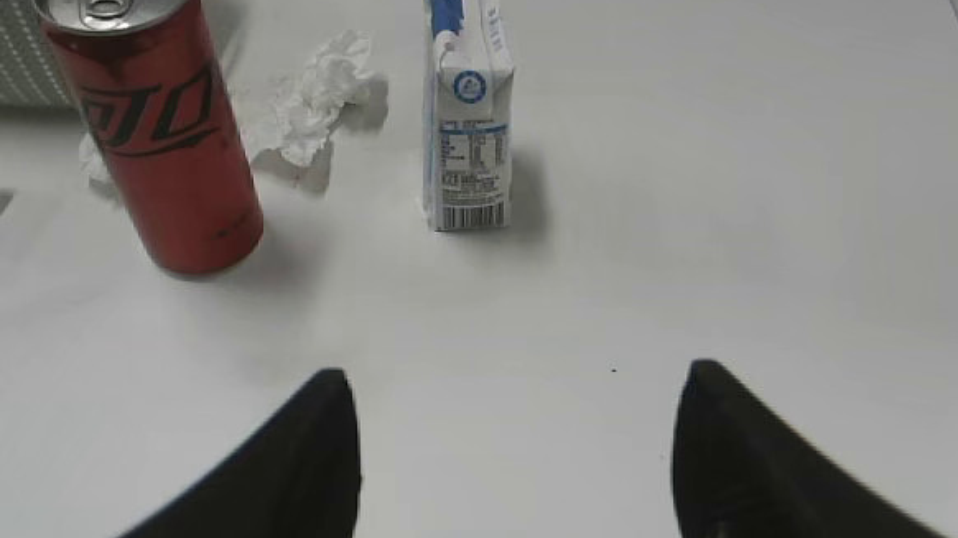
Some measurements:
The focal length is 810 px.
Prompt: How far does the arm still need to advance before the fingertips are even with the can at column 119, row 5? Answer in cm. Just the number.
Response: 19.5

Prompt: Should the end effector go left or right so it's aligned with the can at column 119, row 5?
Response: left

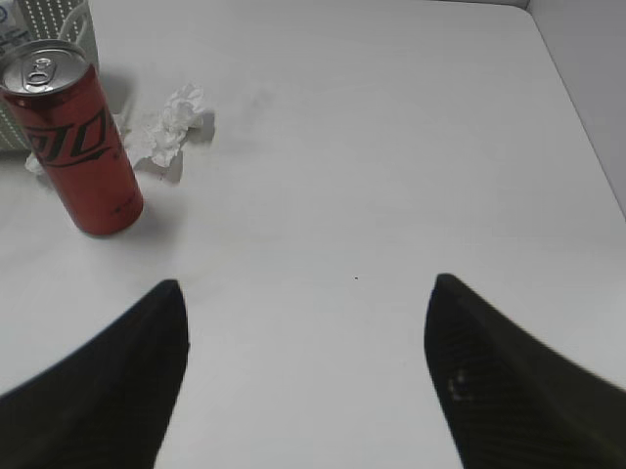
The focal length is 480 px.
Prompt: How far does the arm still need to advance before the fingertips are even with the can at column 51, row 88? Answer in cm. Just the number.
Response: 18.2

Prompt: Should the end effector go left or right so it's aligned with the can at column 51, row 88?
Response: left

